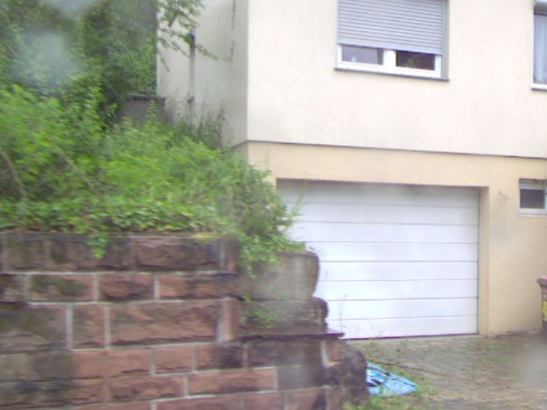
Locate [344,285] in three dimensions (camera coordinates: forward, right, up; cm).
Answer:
(1066, 101, -108)

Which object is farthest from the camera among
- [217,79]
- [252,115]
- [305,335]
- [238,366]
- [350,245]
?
[217,79]

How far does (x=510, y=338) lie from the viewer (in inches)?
430

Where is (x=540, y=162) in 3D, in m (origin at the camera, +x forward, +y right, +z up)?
(11.29, 4.07, 0.63)

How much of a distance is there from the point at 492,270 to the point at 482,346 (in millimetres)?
1191

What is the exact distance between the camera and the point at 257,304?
229 inches

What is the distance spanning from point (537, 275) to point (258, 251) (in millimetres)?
6702

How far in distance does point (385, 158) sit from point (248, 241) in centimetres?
497

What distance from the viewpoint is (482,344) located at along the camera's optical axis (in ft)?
34.8

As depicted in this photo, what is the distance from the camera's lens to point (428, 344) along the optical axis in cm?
1081

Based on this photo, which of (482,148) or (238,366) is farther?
(482,148)

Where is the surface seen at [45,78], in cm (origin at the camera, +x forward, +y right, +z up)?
(814, -226, 122)

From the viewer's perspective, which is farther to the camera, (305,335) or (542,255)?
(542,255)

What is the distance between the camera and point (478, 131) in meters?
11.0

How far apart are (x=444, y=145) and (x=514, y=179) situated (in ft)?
4.31

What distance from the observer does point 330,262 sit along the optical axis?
34.9 feet

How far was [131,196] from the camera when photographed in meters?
5.83

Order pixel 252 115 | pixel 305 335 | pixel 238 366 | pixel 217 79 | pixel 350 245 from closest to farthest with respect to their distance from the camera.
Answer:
pixel 238 366 → pixel 305 335 → pixel 252 115 → pixel 350 245 → pixel 217 79

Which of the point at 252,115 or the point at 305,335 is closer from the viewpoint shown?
the point at 305,335

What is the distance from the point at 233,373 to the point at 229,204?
1756 millimetres

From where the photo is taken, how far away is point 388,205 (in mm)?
10885

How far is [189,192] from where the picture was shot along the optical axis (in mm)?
6121

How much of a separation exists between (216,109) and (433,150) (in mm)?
3250
